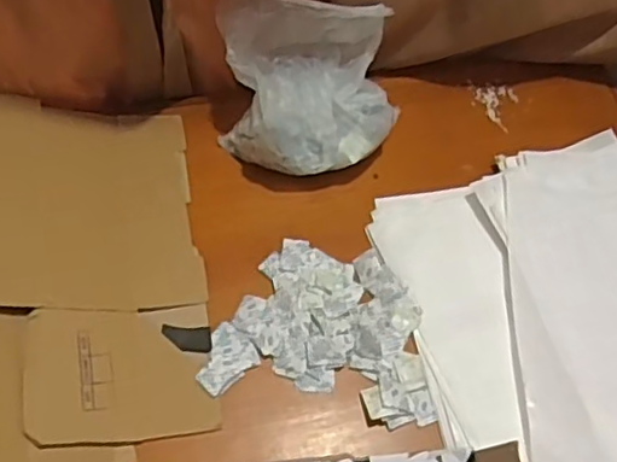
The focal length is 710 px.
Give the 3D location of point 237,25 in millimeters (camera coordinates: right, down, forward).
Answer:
(-82, -234, 804)

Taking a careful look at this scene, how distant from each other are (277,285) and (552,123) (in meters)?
0.434

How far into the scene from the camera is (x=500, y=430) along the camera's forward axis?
0.711 metres

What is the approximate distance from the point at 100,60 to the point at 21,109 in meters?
0.109

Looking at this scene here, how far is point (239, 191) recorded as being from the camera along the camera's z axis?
855 mm

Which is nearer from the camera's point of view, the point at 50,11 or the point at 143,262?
the point at 50,11

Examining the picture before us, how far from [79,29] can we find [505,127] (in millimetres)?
543

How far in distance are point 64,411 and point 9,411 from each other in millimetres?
50

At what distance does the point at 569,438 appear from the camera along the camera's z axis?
2.315 feet

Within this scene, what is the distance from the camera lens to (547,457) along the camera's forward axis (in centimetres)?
70.0

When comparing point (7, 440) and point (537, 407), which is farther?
point (537, 407)

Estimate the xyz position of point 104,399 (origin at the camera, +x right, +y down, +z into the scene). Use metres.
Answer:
(-0.200, 0.165, 0.690)

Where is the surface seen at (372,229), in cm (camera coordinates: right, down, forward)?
(7.4, -0.2, 84.1)

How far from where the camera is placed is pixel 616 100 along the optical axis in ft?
3.204

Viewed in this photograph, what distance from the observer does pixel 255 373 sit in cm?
73.7

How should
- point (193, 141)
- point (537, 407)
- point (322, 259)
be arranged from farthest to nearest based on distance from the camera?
point (193, 141)
point (322, 259)
point (537, 407)

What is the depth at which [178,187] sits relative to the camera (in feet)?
2.856

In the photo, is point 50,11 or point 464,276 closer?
point 50,11

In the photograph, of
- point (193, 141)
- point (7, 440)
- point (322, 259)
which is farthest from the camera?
point (193, 141)

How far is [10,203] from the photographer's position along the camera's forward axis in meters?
0.766

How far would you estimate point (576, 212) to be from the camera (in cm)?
84.2

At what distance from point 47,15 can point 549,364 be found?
2.073ft

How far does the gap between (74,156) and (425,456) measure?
0.523 meters
